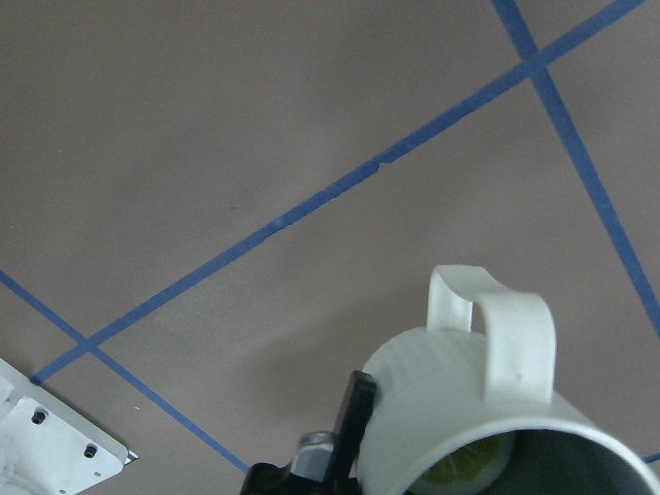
Is the point at (x=232, y=354) further away from the camera than the point at (x=624, y=178)?
(1) Yes
(2) No
1
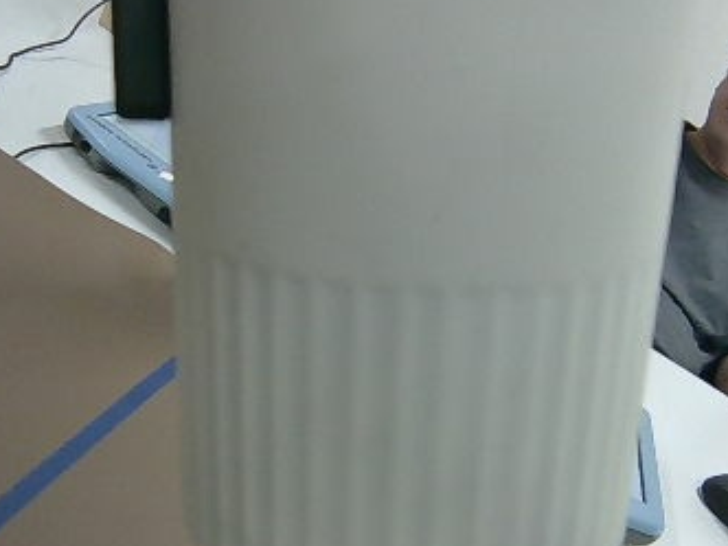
Is the point at (x=419, y=95) further away from the camera than the point at (x=663, y=503)?
(1) Yes
(2) No
2
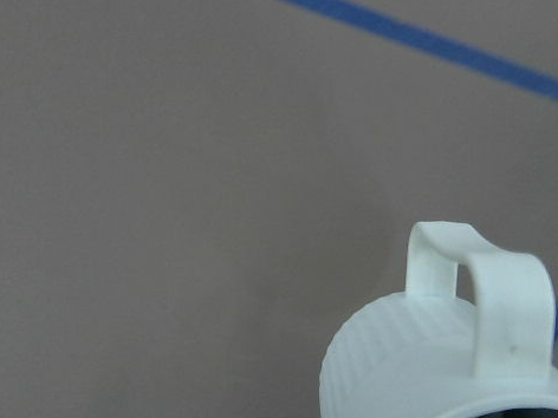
Is the point at (x=540, y=308) further away from the camera than the point at (x=404, y=70)?
(1) Yes
(2) No
2
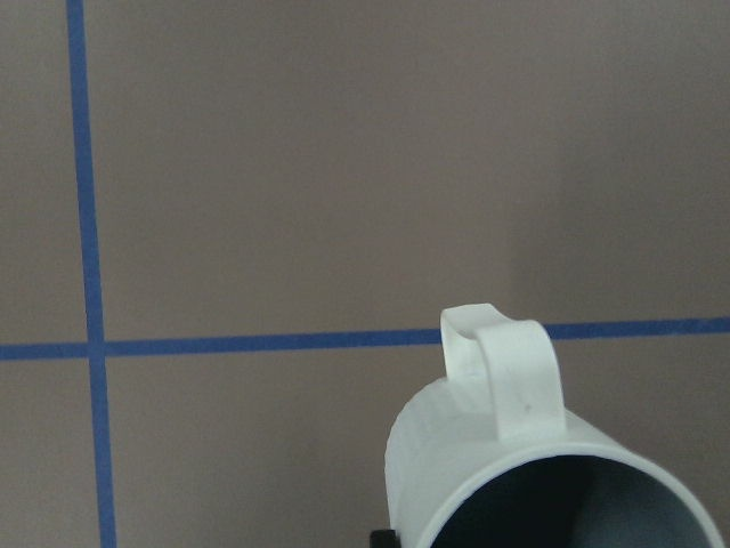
Is the point at (x=500, y=331) further away from the camera than the point at (x=66, y=134)?
(1) No
(2) Yes
1
